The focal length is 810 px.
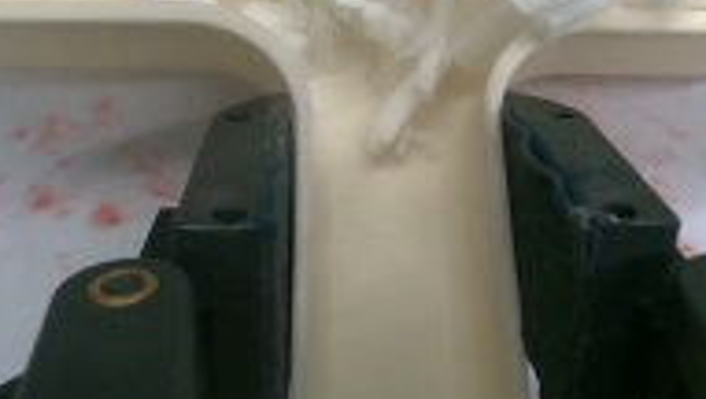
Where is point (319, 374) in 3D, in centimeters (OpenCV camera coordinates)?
(-0.4, 2.1, 9.5)

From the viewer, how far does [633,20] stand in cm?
9.7

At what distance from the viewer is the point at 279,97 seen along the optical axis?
0.092m

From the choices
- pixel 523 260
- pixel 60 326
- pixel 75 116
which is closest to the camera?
pixel 60 326

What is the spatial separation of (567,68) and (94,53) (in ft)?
0.199

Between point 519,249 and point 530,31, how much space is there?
1.02 inches

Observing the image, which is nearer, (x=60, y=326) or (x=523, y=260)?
(x=60, y=326)

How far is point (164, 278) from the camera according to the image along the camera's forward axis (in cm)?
6.6

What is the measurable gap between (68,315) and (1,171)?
0.224 ft

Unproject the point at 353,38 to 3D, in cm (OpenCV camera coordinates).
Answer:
(0.0, -2.0, 9.9)

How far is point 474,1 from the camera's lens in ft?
0.308

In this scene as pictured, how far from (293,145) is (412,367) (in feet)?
0.099

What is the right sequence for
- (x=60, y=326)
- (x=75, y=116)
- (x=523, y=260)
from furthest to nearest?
(x=75, y=116), (x=523, y=260), (x=60, y=326)

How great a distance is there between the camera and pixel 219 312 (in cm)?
6.9

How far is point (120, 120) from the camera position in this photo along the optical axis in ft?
0.408

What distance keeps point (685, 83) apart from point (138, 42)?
0.090 m

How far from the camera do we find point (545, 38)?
0.094m

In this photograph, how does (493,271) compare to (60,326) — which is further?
(493,271)

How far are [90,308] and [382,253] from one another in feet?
0.135

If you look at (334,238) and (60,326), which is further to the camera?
(334,238)

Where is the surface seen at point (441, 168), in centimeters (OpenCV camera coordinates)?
(1.1, -0.4, 9.7)

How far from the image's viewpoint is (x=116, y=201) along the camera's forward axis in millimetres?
121

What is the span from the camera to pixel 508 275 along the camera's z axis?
89 millimetres
